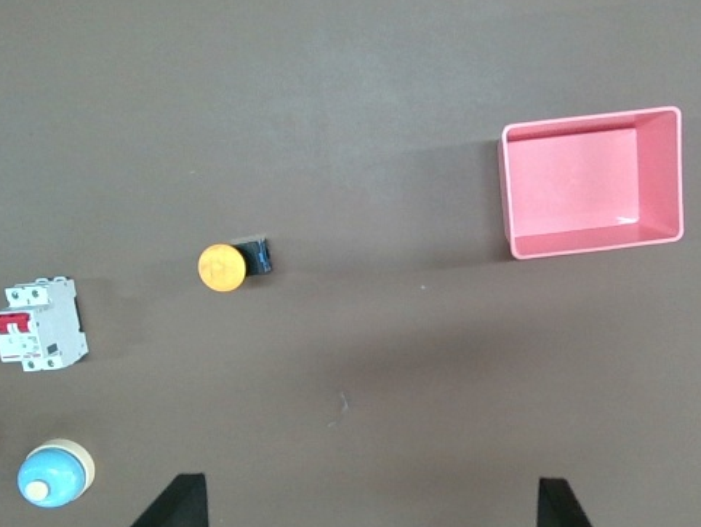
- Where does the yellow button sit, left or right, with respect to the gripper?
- Left.
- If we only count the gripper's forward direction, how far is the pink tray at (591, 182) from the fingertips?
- 14.6 in.
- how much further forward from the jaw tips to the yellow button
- 11.5 in.
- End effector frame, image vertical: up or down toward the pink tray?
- Up.
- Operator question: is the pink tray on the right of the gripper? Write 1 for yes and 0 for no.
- 1
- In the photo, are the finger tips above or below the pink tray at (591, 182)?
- Below.
